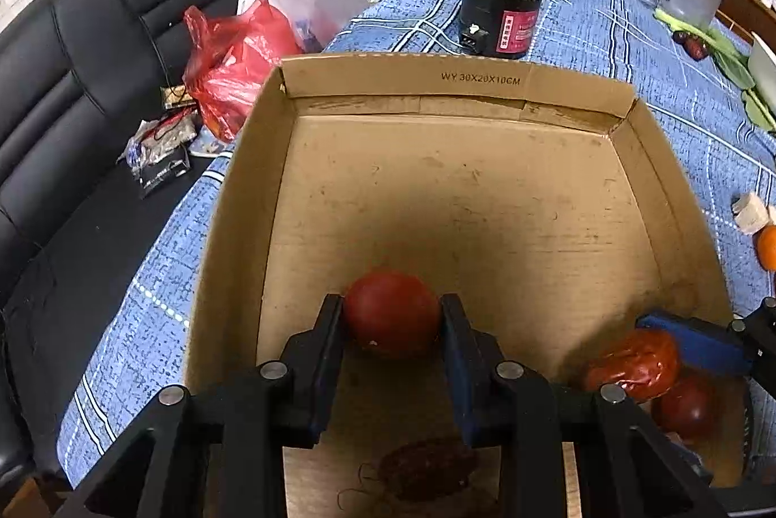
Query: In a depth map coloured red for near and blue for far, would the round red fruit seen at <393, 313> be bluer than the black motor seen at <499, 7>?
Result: no
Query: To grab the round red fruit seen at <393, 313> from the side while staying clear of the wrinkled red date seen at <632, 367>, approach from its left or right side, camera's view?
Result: left
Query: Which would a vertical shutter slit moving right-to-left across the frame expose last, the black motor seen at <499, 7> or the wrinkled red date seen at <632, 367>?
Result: the black motor
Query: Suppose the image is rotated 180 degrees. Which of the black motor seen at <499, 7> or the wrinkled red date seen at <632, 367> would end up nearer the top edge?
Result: the wrinkled red date
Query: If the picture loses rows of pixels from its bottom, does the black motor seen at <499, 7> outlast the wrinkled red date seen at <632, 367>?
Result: yes
